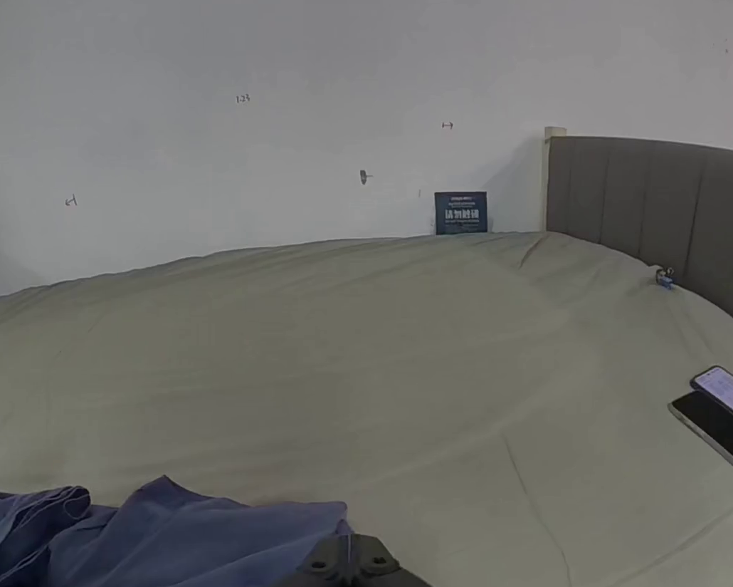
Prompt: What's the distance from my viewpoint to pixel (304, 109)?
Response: about 45.2in

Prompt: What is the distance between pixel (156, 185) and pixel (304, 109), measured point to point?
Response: about 20.3in

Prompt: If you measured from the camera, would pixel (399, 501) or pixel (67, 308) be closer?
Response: pixel (399, 501)

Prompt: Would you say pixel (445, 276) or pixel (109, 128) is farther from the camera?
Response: pixel (109, 128)

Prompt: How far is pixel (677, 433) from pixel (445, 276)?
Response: about 20.1in

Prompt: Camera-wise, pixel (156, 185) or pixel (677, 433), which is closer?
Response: pixel (677, 433)

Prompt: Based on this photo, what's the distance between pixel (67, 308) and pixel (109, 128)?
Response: about 25.2in

